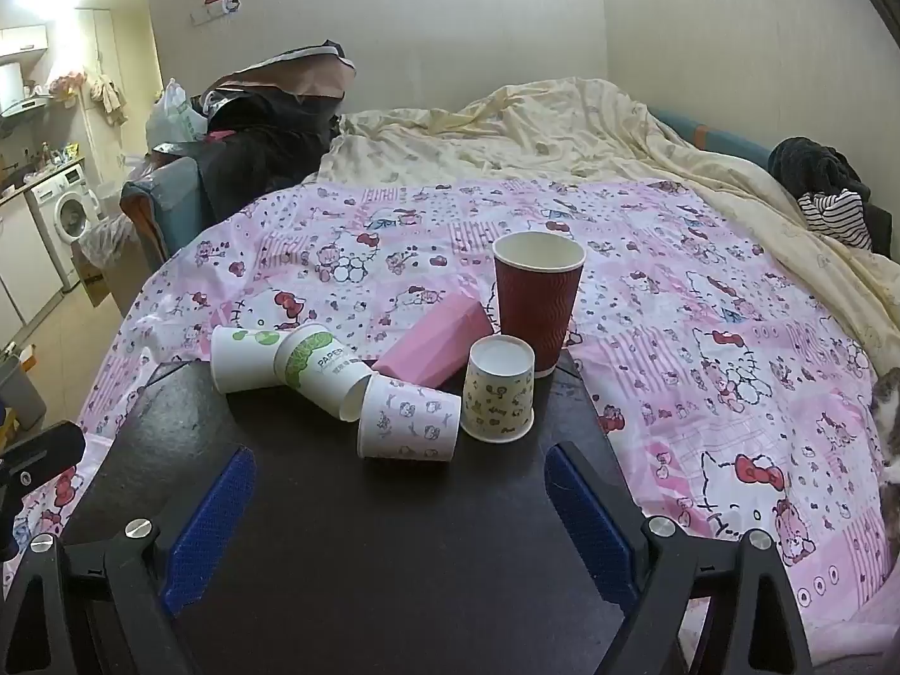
Q: To push the green-print cup near (323, 371) away from the small patterned cup near (499, 388), which side of the green-print cup near (323, 371) does my hand go on, right or left, from the camera's view?
A: right
Q: If the dark red cup near (537, 304) and the green-print cup near (323, 371) were both pushed rightward across the camera's view, which of the dark red cup near (537, 304) or the green-print cup near (323, 371) would be in the lead?
A: the dark red cup
